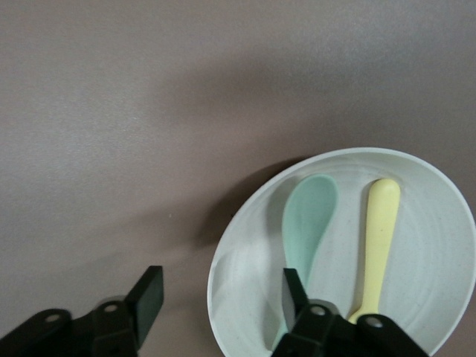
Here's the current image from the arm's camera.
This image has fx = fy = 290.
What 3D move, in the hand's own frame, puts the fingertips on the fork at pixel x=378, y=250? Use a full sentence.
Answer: Along the gripper's own axes, the fork at pixel x=378, y=250 is offset from the fingertips by 11.3 cm to the right, 0.7 cm up and 5.0 cm forward.
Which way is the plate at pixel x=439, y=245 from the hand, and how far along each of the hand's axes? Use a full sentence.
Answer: I can touch the plate at pixel x=439, y=245 with my fingertips by moving 16.5 cm to the right, 0.7 cm up and 5.9 cm forward.
